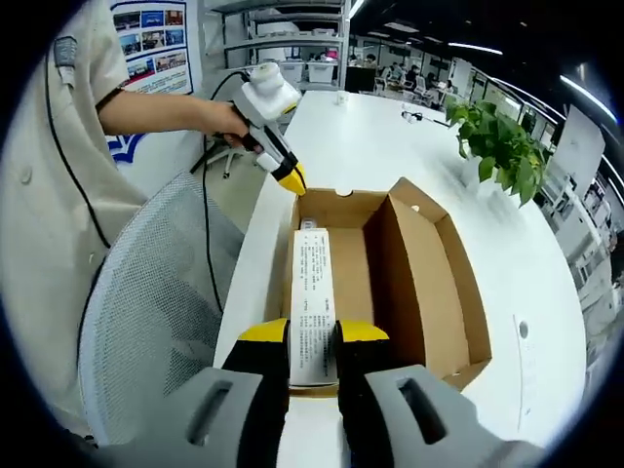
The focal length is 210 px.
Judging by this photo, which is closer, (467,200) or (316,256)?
(316,256)

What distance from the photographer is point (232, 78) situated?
4.686 feet

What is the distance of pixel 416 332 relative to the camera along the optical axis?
18.8cm

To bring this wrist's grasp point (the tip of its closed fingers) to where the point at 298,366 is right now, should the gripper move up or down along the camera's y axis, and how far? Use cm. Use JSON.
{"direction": "down", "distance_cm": 1.8}

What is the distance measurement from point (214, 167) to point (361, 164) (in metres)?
1.824

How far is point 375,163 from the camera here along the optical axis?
560 mm

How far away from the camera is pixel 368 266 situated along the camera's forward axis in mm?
331

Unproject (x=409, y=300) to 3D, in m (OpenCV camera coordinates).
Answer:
(0.117, 0.087, 0.221)

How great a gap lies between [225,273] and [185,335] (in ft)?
0.453

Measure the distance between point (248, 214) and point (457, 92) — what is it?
6.547 metres

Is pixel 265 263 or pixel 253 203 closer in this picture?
pixel 265 263

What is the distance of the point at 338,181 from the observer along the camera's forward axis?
19.30 inches

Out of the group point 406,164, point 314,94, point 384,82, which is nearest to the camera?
point 406,164

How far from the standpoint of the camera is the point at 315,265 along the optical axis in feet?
0.440

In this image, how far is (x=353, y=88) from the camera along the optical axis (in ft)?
6.913

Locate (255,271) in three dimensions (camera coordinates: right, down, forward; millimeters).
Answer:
(-94, 68, 325)

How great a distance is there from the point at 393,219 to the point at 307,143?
450 mm

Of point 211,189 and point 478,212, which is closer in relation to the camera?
point 478,212

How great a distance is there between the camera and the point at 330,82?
1774mm

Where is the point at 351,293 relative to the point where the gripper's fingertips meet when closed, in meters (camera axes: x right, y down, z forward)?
(0.048, 0.042, 0.172)

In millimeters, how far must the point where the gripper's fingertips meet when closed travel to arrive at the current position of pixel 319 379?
48

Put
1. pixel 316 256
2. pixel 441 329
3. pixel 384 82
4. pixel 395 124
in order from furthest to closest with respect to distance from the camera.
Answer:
pixel 384 82
pixel 395 124
pixel 441 329
pixel 316 256

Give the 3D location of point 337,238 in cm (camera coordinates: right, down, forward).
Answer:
(4.5, 1.5, 36.9)

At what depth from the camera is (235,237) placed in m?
0.365

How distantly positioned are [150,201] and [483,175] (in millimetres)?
677

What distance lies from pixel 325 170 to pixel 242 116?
0.317 m

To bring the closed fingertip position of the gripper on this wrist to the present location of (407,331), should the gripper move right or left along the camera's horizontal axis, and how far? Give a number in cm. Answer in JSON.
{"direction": "right", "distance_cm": 10.2}
